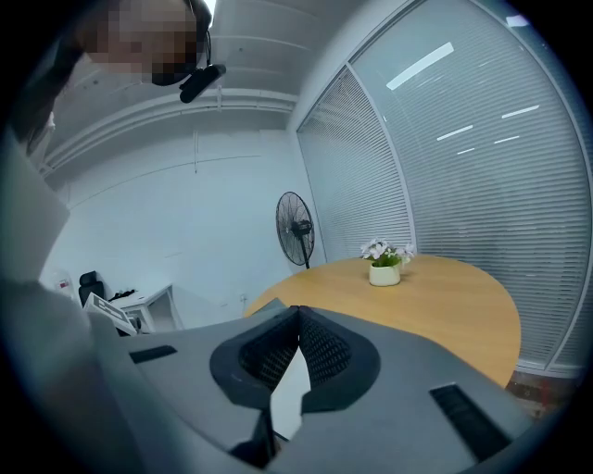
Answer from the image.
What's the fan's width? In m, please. 0.39 m wide.
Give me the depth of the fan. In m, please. About 1.45 m.
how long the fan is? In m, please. Roughly 0.81 m.
